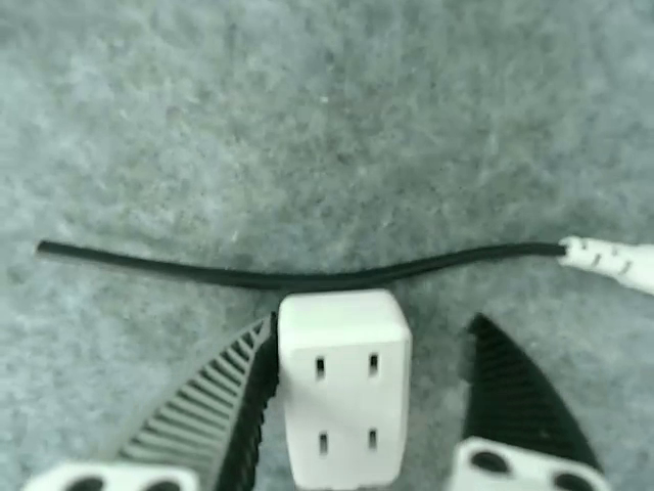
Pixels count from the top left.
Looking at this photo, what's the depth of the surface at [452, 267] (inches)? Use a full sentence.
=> Measured from the camera, the surface at [452, 267] is 5.2 inches away.
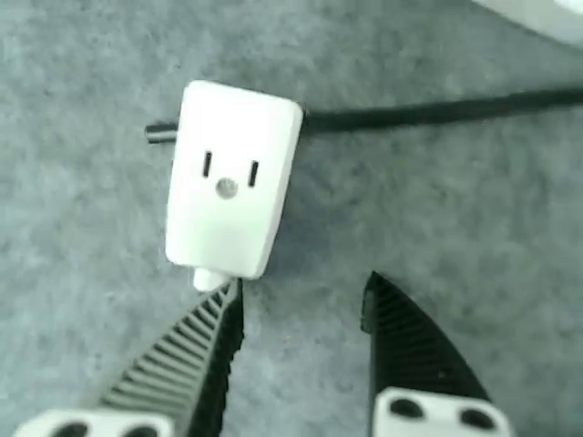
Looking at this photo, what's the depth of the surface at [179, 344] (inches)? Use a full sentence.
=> Measured from the camera, the surface at [179, 344] is 3.7 inches away.
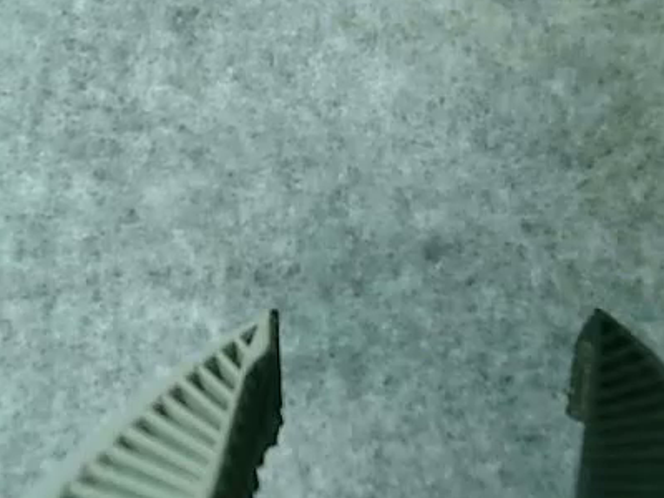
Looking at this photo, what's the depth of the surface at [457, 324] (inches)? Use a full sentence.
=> Measured from the camera, the surface at [457, 324] is 5.4 inches away.
